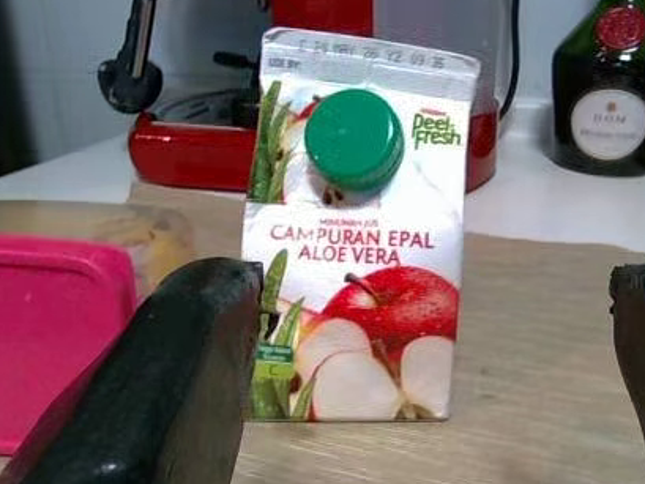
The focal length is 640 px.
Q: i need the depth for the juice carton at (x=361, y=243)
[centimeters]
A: 18.7 centimeters
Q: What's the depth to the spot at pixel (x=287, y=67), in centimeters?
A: 19.4 centimeters
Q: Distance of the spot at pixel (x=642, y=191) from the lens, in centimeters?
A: 43.4 centimeters
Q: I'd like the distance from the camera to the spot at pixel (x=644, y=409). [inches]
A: 3.5 inches
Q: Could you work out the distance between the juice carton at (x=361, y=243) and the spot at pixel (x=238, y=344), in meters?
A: 0.103 meters
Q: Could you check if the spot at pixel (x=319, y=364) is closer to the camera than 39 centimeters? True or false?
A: true
